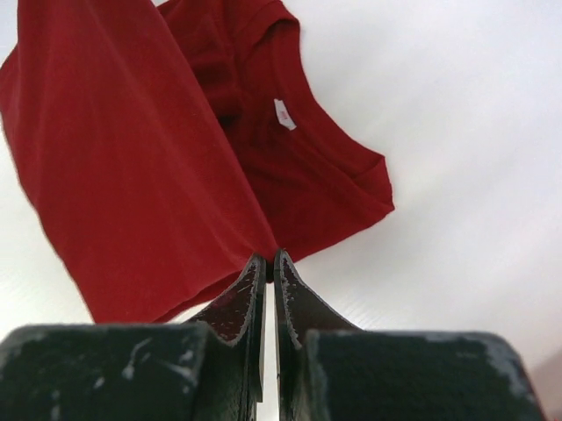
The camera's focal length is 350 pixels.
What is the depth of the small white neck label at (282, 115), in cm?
29.0
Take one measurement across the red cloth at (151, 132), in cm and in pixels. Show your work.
True size ~ 25.5 cm
Opposite edges: (25, 190), (301, 65)
Size in the image = sqrt((301 - 25)**2 + (190 - 65)**2) = 303 px
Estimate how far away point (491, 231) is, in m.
0.258
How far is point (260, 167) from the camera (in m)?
0.277
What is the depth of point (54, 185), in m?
0.282
